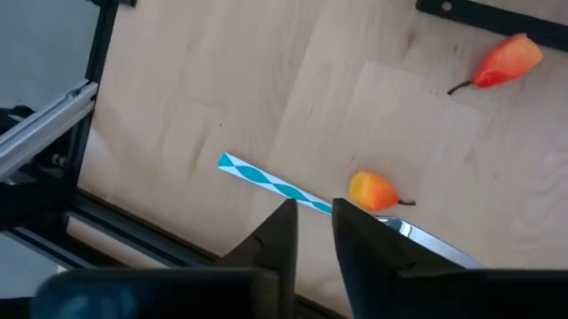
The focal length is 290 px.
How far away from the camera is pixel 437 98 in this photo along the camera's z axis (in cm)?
20.8

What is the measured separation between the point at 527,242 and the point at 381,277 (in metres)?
0.207

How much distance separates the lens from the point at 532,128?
195 mm

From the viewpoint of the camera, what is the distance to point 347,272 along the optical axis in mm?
85

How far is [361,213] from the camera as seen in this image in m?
0.089

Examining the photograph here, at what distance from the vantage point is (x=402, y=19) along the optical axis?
0.685ft

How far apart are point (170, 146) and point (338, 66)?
16.7cm

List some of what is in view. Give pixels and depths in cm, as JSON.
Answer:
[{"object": "blue-and-white striped handle", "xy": [267, 178], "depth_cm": 23.7}]

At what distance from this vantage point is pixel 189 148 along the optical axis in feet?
0.862

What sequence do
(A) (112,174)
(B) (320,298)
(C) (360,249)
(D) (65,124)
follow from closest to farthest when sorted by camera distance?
(C) (360,249) < (B) (320,298) < (D) (65,124) < (A) (112,174)

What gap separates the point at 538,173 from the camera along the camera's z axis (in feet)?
0.643

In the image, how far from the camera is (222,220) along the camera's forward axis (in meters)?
0.260

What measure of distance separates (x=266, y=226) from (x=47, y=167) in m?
0.302

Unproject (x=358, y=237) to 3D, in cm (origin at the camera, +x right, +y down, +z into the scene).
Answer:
(1.9, 2.1, 7.6)

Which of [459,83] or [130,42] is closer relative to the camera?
[459,83]

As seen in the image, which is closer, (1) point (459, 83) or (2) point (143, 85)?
(1) point (459, 83)

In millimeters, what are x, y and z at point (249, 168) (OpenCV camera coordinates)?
(-30, 7, 240)

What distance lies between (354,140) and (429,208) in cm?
7.6
